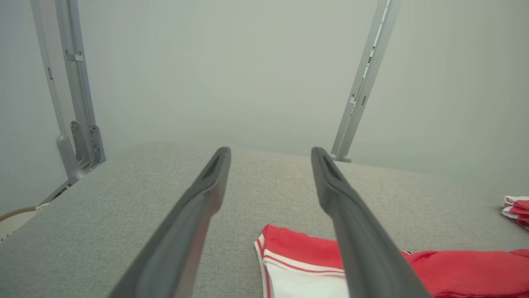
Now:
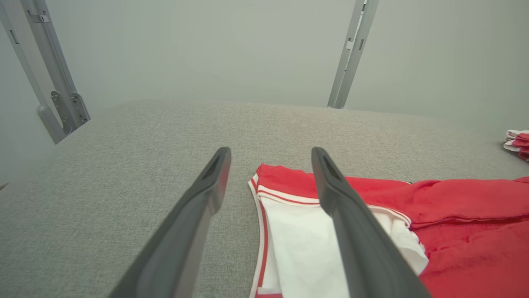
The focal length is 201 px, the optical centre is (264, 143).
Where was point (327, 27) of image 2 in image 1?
[332, 84]
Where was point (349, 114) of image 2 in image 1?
[351, 170]
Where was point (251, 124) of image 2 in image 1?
[259, 177]
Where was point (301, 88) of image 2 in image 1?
[306, 135]
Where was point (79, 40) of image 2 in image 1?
[107, 79]
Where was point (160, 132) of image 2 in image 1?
[175, 181]
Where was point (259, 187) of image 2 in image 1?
[265, 251]
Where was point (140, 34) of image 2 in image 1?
[163, 78]
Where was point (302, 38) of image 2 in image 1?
[309, 92]
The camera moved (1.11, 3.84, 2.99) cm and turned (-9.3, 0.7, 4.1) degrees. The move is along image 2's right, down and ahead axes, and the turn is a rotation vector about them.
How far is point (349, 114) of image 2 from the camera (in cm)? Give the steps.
In image 1: (351, 170)
Lens distortion: small
With the camera's turn undone = (351, 170) rotated by (9.3, -0.7, -4.1) degrees = (348, 131)
Shift in y = 131 - 114 = 17 px
Pixels from centre = 131 - 143 = -12 px
Depth = (focal length · move down - pixels from centre · move ahead) / shift = (201 · 3.84 - (-12) · 2.99) / 17 = (771.84 - (-35.88)) / 17 = 807.72 / 17 = 47.5 cm
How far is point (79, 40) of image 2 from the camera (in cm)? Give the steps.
In image 1: (107, 79)
Lens distortion: too large to triangulate
Depth by eye ≈ 62.6 cm
